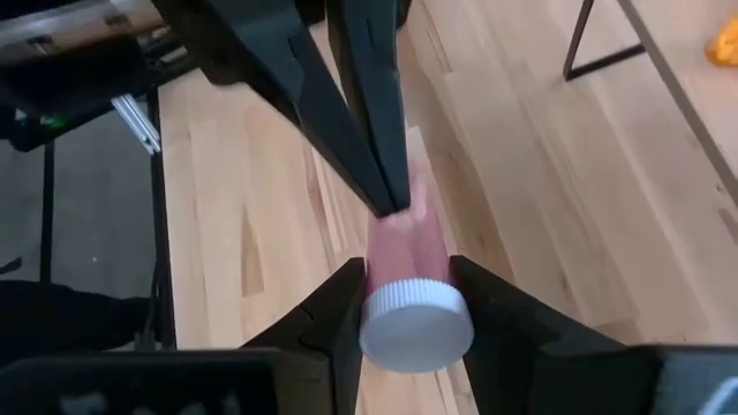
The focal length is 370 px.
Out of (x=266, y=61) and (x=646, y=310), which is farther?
(x=646, y=310)

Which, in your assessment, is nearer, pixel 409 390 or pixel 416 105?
pixel 409 390

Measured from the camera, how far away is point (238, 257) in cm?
45.5

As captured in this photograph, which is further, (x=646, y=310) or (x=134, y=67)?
(x=134, y=67)

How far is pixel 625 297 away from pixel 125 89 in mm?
672

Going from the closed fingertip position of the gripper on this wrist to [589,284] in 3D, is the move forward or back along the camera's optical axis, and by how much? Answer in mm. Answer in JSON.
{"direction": "forward", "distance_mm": 228}

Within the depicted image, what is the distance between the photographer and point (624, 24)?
381 millimetres

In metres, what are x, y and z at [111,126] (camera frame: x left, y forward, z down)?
(1.301, 1.816, -0.398)

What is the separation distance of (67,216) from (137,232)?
0.475 meters

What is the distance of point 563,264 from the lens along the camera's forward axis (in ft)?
1.140

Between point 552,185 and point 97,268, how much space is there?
1.888 m

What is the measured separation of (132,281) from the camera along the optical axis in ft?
5.033

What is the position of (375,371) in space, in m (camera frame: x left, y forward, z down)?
(0.002, 0.376, 0.165)

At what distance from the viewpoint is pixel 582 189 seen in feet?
1.171

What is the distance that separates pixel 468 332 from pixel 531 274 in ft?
0.987

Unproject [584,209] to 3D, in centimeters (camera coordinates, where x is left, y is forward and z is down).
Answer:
(-19.6, 35.3, 0.2)

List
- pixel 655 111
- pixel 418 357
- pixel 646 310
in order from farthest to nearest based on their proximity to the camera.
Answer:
pixel 655 111 > pixel 646 310 > pixel 418 357

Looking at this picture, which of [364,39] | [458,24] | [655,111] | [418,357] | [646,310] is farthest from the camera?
[458,24]

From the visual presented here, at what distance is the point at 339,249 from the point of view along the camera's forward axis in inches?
16.44

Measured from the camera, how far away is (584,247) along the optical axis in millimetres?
345

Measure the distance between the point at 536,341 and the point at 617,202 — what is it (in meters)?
0.348

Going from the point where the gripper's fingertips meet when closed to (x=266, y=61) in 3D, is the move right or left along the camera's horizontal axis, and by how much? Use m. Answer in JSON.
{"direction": "left", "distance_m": 0.041}

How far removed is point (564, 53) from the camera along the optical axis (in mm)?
393

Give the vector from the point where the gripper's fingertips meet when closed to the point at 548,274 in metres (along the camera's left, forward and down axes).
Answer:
(-0.150, 0.240, 0.044)

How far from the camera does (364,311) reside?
3.21 inches

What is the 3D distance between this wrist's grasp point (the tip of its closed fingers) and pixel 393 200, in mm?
22

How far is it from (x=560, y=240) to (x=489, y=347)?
315 millimetres
